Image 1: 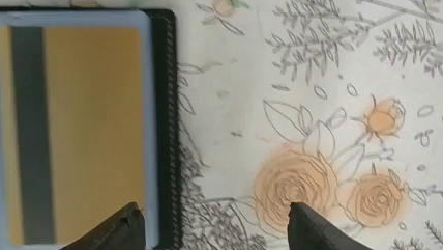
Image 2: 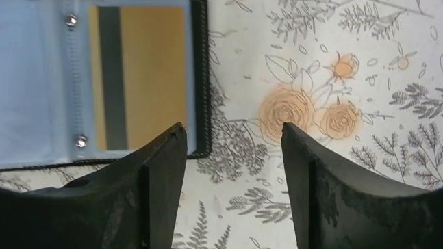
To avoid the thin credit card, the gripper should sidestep right.
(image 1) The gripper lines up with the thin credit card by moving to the left.
